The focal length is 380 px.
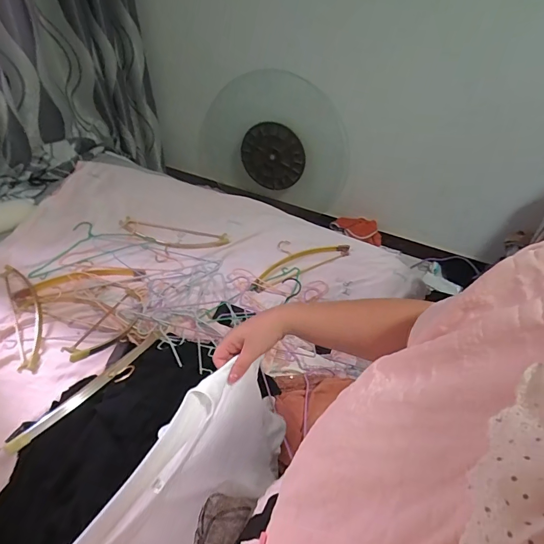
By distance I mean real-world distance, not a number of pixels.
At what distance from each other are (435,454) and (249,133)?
1.588 metres

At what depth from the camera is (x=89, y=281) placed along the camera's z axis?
43.41 inches

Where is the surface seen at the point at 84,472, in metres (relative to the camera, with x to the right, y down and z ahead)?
(-0.317, 0.338, 0.637)

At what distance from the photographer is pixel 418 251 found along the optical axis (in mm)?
1774

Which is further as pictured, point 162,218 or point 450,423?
point 162,218

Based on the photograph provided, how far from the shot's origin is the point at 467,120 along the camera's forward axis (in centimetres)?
106.8

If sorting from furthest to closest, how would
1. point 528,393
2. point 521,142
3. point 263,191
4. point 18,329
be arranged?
point 263,191 > point 521,142 > point 18,329 > point 528,393

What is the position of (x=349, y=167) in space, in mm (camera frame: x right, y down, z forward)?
(317, -428, 1546)

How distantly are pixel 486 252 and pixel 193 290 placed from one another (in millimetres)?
1397

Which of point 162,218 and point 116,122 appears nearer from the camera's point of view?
point 162,218

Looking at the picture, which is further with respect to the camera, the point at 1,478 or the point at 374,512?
the point at 1,478

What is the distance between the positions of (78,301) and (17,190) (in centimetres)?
53.5

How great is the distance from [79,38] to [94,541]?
1.499 m

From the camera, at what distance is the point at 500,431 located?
0.176m

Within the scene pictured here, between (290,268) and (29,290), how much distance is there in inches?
29.45

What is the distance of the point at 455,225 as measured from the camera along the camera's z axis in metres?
1.639

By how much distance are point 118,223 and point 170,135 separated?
0.704m

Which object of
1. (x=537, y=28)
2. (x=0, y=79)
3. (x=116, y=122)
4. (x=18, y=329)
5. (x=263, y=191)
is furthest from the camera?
(x=263, y=191)

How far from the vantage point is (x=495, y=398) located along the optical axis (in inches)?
7.90

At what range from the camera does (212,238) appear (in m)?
1.247

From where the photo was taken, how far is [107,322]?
0.998m

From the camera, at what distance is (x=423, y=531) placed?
0.184 metres

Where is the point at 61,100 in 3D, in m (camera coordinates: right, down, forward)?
(-0.766, -0.624, 1.374)
